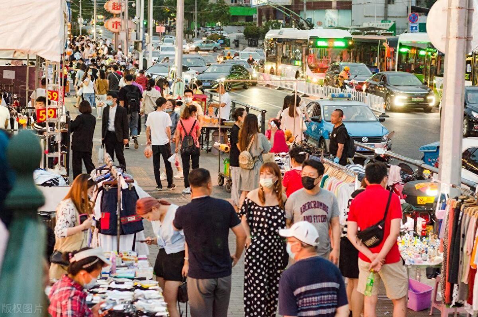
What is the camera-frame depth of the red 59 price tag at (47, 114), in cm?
1352.3
